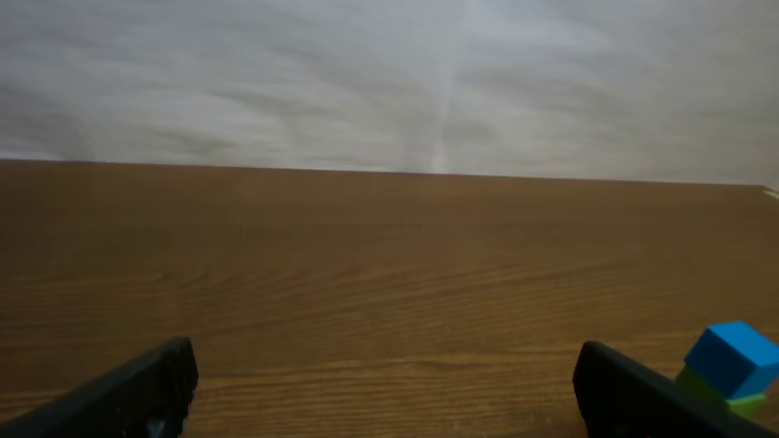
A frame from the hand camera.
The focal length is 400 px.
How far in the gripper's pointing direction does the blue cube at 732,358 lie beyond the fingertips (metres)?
roughly 0.091 m
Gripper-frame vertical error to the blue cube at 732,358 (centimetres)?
8.7 cm down
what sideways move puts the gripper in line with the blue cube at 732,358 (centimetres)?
18.7 cm to the right
